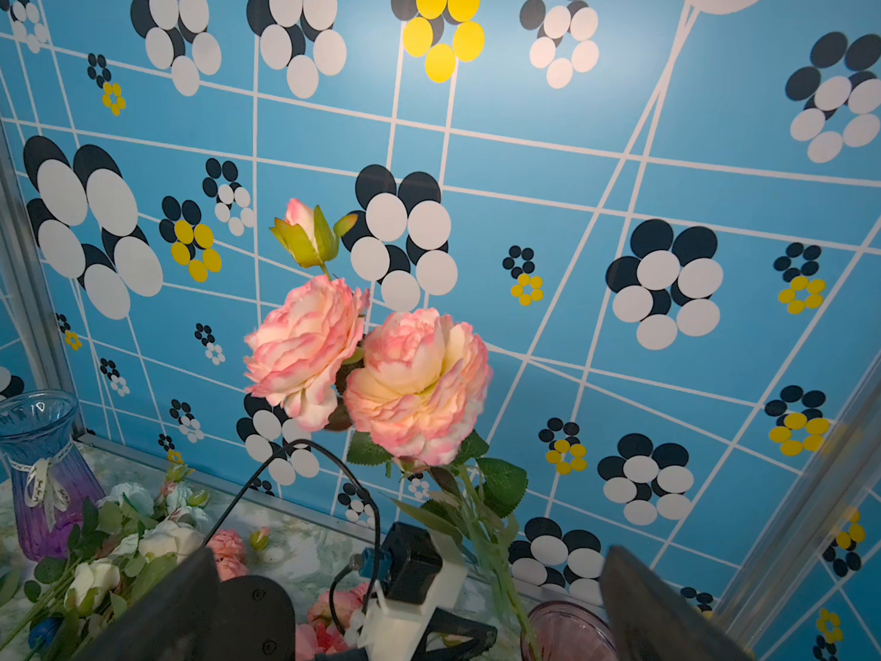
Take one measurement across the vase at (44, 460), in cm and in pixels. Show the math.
Real size ≈ 18.1 cm
Endpoints: (18, 395), (71, 528)
Size in the image = √((71 − 18)² + (528 − 395)²) = 143 px
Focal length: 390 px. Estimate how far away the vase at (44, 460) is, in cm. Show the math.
Depth = focal length × real size / size in the image = 390 × 18.1 / 143 = 49.4 cm
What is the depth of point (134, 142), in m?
0.545
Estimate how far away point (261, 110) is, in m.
0.486
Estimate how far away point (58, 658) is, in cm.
45.6
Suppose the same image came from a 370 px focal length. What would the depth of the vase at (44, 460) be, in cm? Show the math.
Depth = focal length × real size / size in the image = 370 × 18.1 / 143 = 46.8 cm
